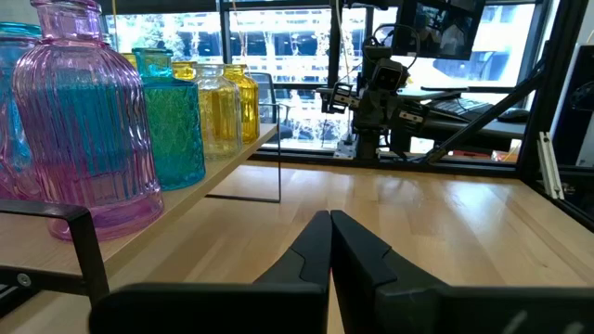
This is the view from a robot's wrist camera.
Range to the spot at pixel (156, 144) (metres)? 0.263 m
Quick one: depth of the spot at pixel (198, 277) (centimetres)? 35.8 cm
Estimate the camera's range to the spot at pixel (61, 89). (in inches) 7.4 in
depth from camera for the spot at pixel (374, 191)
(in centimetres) 60.5 cm
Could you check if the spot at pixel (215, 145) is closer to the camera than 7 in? No
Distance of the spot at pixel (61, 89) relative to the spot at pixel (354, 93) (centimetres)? 48.3 cm
